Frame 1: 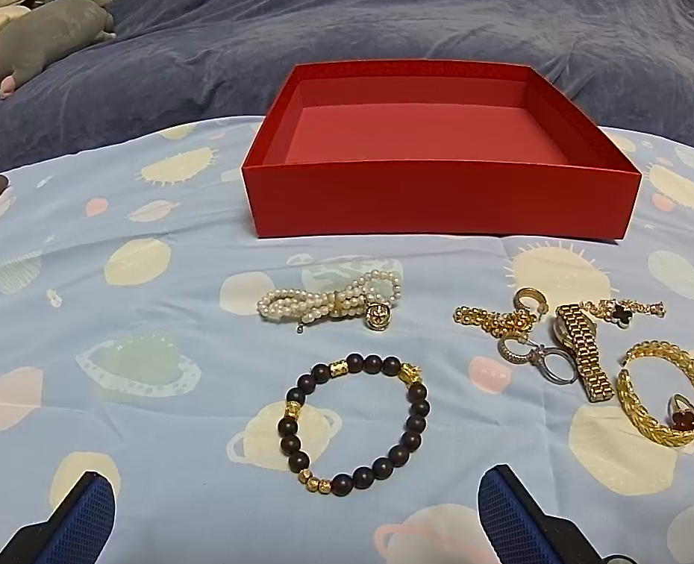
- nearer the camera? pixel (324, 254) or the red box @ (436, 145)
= pixel (324, 254)
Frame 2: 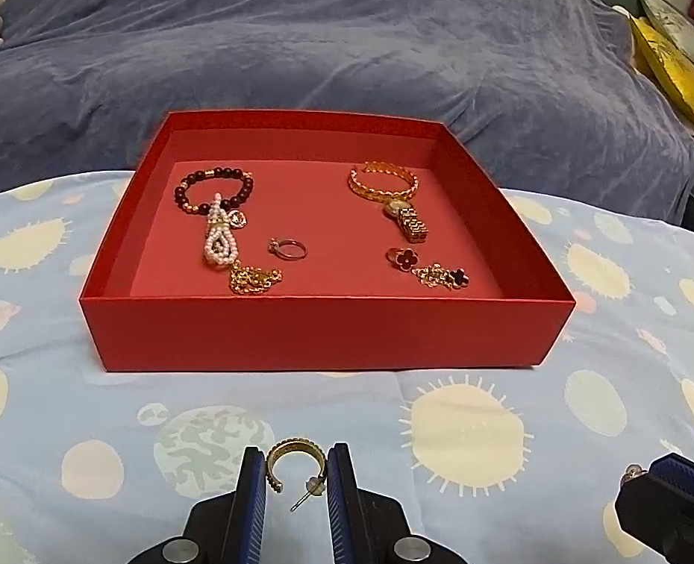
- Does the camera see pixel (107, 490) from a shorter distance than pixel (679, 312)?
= yes
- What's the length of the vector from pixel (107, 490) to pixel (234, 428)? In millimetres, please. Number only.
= 62
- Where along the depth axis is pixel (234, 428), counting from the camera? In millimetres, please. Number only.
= 188
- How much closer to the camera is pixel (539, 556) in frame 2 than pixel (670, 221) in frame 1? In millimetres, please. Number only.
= 120
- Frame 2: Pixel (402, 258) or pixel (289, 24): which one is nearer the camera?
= pixel (402, 258)
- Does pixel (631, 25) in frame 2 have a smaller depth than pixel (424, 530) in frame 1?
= no
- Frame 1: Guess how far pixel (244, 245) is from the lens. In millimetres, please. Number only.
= 274
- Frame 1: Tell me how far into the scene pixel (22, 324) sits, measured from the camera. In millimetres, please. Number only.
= 233
